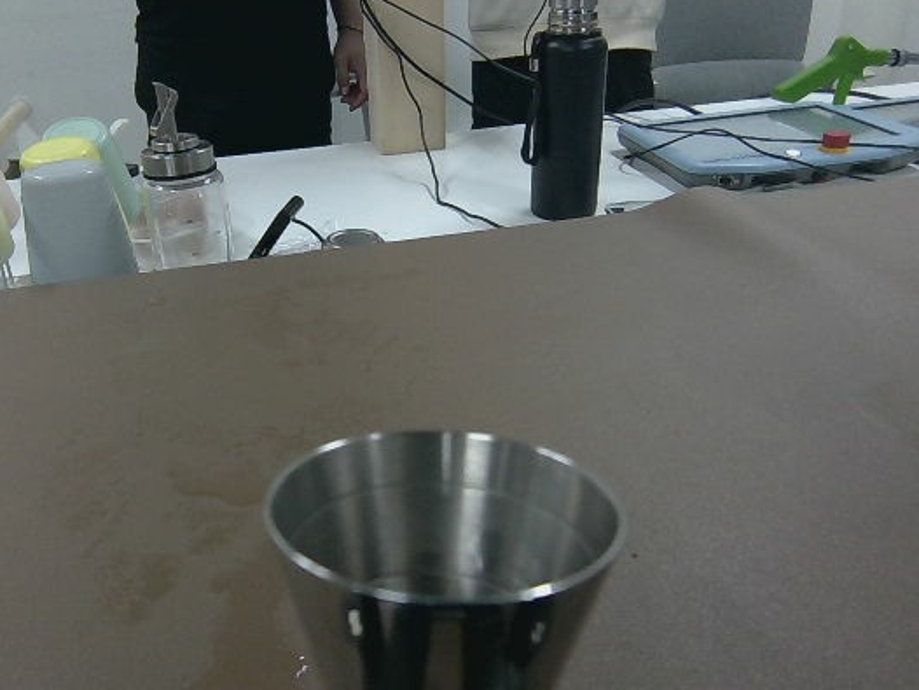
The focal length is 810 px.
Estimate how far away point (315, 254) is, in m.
0.543
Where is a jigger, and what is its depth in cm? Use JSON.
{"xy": [451, 554], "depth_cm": 21.5}
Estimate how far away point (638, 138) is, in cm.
103.8
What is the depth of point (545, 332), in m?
0.424
